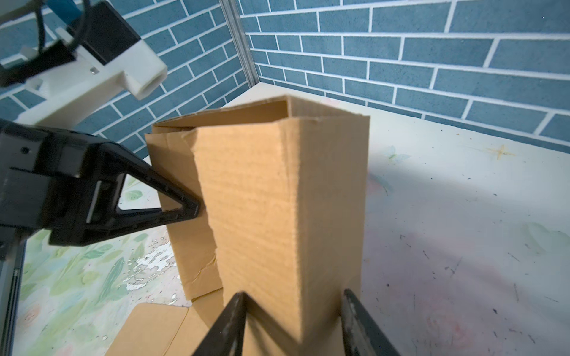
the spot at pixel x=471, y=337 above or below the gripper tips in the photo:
Below.
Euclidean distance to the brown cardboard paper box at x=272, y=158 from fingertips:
2.7 inches.
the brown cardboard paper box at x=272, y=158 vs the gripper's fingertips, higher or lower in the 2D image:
Higher.
